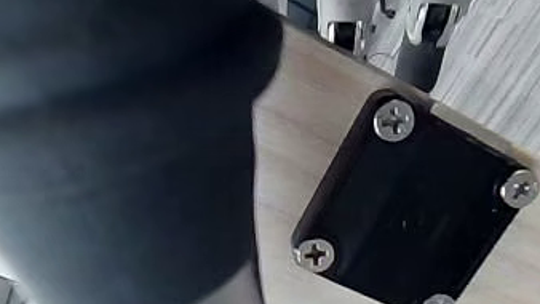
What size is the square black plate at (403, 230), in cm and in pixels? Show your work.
Actual size ≈ 4.6 cm
Edge pixels: (367, 296), (466, 120)
Apparent size = sqrt((466 - 367)^2 + (296 - 120)^2) = 202 px
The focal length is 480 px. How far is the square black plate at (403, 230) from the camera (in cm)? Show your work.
Depth = focal length * actual size / apparent size = 480 * 4.6 / 202 = 10.9 cm
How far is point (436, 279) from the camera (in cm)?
11.8
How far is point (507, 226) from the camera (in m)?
0.11
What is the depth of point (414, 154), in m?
0.10
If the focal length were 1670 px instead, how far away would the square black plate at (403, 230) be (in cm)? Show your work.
Depth = focal length * actual size / apparent size = 1670 * 4.6 / 202 = 38.0 cm
